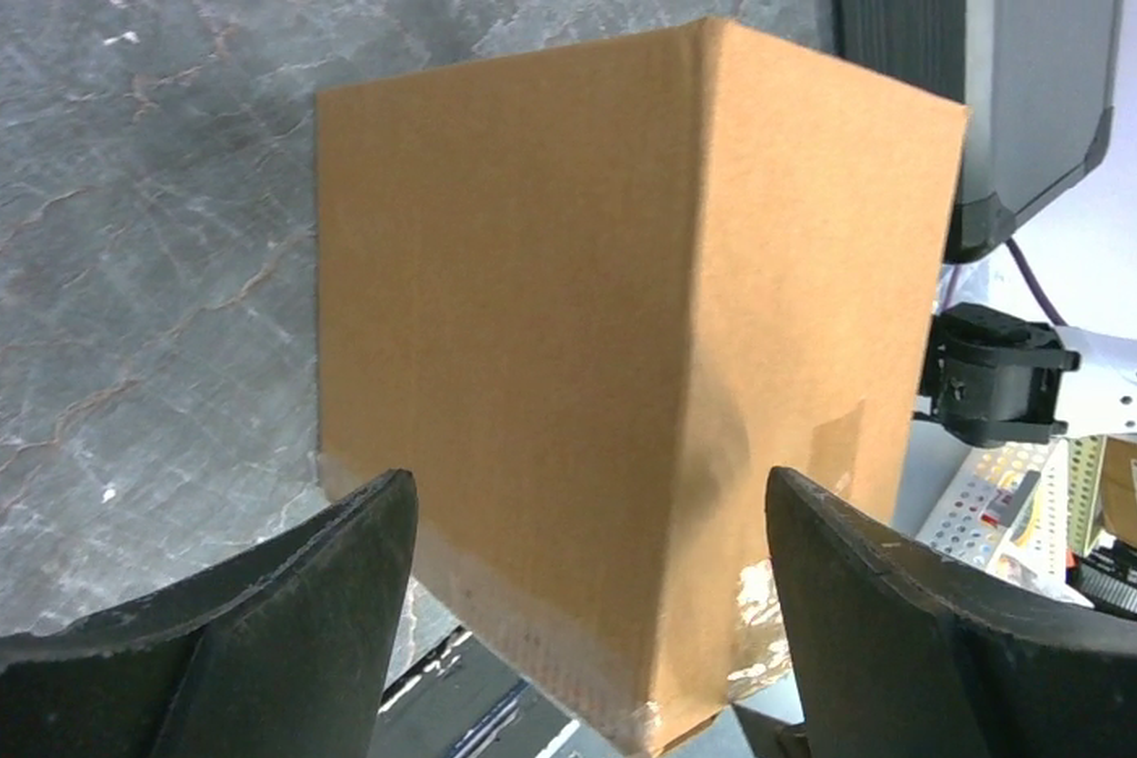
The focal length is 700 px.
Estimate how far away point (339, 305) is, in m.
0.26
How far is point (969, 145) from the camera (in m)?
0.43
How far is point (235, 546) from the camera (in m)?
0.28
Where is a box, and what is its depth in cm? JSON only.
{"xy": [635, 215], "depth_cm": 14.1}
